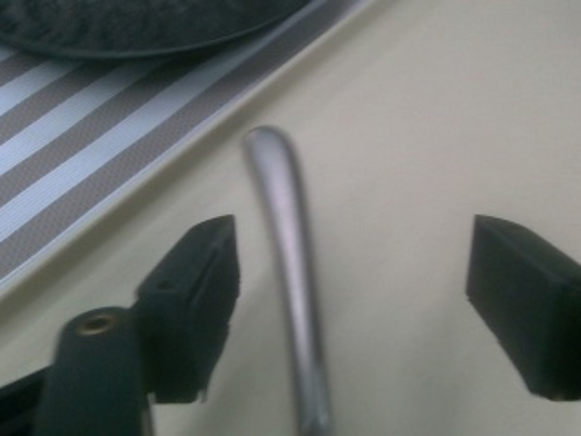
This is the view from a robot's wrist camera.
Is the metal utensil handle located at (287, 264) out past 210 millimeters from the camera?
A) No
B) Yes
A)

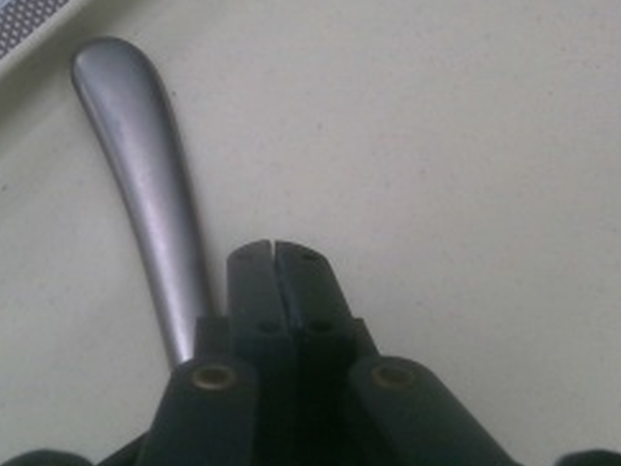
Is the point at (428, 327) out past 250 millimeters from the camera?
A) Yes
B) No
B)

